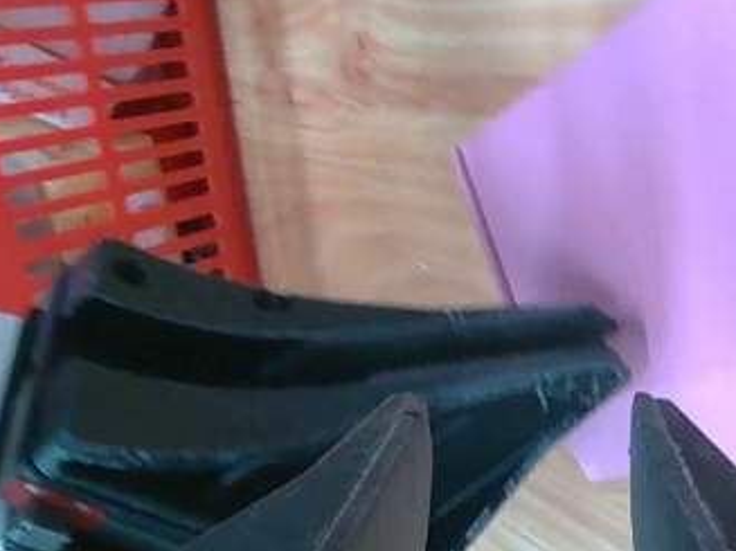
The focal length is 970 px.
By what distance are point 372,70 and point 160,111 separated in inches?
6.08

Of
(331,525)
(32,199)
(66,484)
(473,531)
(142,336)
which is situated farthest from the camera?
(32,199)

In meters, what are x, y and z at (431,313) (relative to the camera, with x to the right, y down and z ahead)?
(0.016, 0.009, 0.229)

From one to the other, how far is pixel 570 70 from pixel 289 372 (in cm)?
9.5

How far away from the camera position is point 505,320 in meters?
0.225

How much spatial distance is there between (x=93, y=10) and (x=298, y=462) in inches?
12.43

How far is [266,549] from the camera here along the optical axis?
0.280 feet

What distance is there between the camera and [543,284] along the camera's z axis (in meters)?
0.253

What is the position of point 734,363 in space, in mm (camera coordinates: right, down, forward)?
(79, 19, 198)

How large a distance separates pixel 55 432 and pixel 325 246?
0.260 metres

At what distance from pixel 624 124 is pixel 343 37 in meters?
0.189

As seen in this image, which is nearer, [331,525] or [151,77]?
[331,525]

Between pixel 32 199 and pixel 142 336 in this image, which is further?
pixel 32 199

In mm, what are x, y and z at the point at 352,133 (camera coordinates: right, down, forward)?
(-4, -56, 391)

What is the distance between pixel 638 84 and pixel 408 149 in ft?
0.513

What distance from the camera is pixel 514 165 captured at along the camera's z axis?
25.1 centimetres

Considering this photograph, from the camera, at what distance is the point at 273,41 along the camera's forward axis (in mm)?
437

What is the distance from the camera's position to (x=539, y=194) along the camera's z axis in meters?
0.245

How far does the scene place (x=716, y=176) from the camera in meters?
0.190

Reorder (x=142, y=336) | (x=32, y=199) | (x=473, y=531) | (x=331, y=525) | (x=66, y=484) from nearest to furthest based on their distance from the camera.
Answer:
(x=331, y=525)
(x=66, y=484)
(x=142, y=336)
(x=473, y=531)
(x=32, y=199)

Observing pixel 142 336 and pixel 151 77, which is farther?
pixel 151 77

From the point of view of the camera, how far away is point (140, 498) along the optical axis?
19.8 centimetres

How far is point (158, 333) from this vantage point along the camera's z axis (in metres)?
0.219
